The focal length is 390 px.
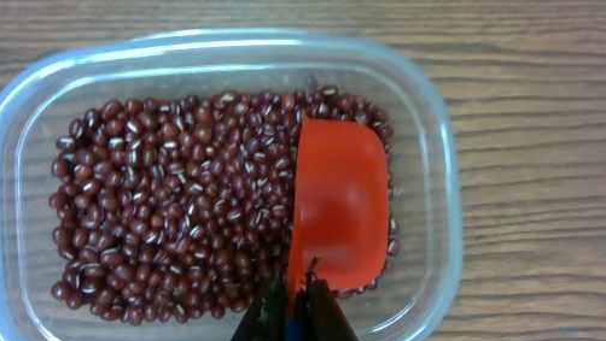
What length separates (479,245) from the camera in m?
0.215

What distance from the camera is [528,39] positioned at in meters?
0.219

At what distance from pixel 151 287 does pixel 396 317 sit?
0.409 ft

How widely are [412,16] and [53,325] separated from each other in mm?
243

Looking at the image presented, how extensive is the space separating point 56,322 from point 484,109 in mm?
247

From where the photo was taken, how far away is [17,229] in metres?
0.191

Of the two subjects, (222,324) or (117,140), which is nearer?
(117,140)

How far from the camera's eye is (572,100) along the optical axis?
0.221m

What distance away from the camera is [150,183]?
161 mm

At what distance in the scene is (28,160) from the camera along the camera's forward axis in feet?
0.631

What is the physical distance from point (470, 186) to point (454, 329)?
7.8 centimetres

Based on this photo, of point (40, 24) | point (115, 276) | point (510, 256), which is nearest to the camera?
point (115, 276)

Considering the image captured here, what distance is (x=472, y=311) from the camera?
21.4 cm

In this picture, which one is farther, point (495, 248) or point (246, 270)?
point (495, 248)

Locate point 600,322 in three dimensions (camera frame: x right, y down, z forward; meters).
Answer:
(0.168, 0.086, 0.221)

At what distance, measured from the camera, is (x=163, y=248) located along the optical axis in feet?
0.530

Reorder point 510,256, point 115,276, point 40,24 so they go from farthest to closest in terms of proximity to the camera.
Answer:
point 510,256, point 40,24, point 115,276

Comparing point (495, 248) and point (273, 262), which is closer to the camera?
point (273, 262)

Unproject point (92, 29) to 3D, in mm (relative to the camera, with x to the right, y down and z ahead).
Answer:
(-107, -72, 195)

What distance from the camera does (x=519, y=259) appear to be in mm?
217

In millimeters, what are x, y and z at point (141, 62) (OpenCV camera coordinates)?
(-55, -37, 132)
